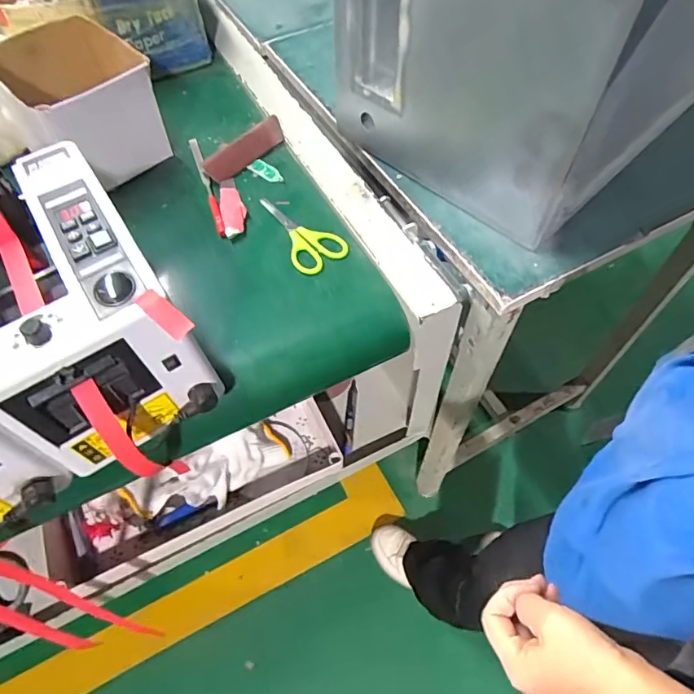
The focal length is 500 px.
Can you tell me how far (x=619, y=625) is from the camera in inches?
13.03

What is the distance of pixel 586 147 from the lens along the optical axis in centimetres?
43.9

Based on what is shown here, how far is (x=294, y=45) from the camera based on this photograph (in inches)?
30.43

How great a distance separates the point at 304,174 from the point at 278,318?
0.212 m

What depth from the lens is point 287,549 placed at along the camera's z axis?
3.495ft

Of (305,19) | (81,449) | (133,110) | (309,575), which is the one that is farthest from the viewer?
(309,575)

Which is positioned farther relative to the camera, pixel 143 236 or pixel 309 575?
pixel 309 575

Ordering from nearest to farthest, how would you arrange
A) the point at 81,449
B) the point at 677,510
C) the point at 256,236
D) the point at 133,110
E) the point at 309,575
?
the point at 677,510 < the point at 81,449 < the point at 256,236 < the point at 133,110 < the point at 309,575

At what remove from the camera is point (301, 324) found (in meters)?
0.487

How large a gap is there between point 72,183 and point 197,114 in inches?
14.92

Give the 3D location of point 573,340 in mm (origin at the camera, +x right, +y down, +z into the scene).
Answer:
(633, -19, 1386)

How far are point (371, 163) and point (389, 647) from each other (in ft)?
2.919

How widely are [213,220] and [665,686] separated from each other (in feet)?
1.762

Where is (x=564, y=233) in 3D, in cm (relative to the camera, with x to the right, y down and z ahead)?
(23.9, -12.4, 54.4)

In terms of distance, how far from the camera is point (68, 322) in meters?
0.318

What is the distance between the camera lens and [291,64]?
74.0cm

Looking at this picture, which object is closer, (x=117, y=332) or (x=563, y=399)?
(x=117, y=332)

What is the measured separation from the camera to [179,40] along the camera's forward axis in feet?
2.307

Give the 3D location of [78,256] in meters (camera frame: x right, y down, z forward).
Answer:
(-0.182, -0.062, 0.337)

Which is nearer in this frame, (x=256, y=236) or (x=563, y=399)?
(x=256, y=236)

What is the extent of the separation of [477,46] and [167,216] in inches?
14.72

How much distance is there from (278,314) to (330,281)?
6.3 cm

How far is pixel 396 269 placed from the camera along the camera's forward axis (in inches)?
20.02
